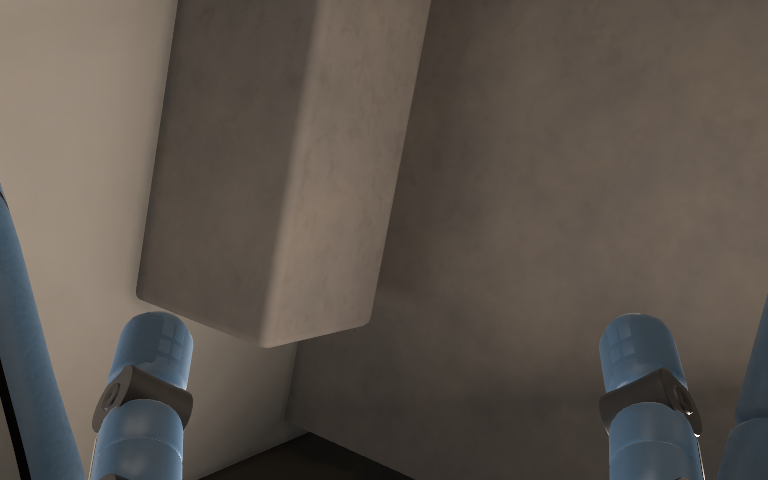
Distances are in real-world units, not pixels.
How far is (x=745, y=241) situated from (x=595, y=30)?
735 mm

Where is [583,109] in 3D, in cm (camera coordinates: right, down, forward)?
(59.4, -38.9, 208.2)

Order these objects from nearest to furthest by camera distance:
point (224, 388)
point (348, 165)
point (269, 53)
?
point (269, 53)
point (348, 165)
point (224, 388)

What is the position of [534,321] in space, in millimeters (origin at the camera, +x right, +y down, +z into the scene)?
(467, 253, 2170)

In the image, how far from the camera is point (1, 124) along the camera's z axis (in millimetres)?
1491

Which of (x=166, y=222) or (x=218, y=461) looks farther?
(x=218, y=461)

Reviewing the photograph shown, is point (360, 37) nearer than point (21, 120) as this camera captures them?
No

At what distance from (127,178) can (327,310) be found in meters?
0.621

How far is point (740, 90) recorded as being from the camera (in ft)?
6.141

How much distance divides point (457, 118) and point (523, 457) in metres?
1.103

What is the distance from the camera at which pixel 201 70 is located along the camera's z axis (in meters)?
1.771

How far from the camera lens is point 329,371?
2.563 metres

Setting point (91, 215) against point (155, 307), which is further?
point (155, 307)

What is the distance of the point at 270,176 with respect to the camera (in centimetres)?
166.5

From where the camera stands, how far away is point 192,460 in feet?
7.451

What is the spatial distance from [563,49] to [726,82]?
467 millimetres

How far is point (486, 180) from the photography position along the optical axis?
2241mm

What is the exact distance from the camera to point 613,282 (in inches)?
80.60

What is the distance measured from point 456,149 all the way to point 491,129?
134 millimetres

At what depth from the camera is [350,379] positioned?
251.7cm

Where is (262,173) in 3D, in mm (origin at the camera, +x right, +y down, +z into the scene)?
(-292, -160, 1677)

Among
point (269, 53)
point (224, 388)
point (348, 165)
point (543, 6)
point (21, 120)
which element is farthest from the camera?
point (224, 388)

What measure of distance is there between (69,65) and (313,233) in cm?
67.8
